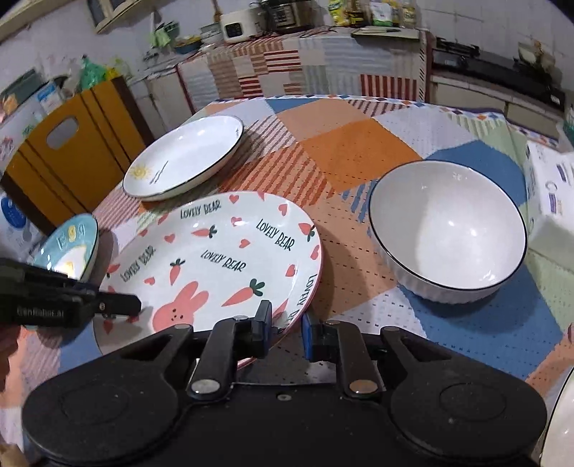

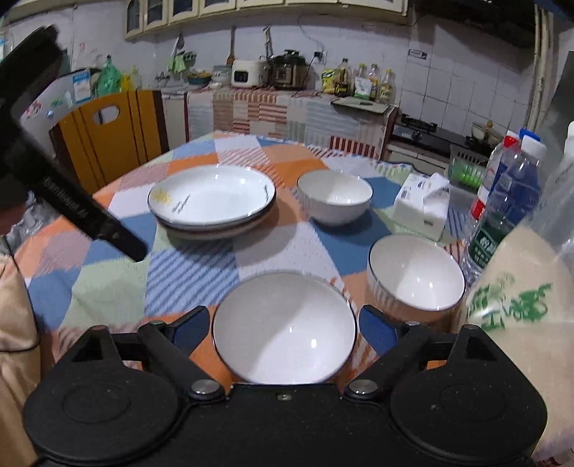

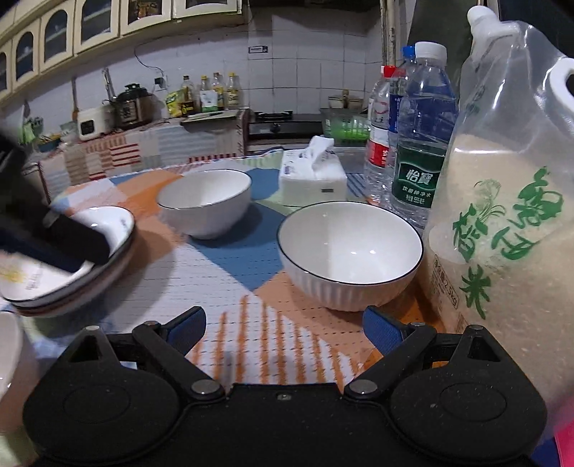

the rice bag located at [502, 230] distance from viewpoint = 10.3 centimetres.
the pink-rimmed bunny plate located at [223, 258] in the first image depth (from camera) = 22.4 centimetres.
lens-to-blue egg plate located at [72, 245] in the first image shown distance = 33.6 centimetres.
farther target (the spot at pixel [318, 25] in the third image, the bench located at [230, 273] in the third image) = The spot at pixel [318, 25] in the third image.
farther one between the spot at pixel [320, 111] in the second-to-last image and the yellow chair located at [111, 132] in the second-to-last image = The spot at pixel [320, 111] in the second-to-last image.
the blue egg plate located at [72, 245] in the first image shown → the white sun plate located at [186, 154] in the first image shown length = 24.5 centimetres.
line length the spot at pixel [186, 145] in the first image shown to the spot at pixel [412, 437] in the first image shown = 47.1 centimetres.
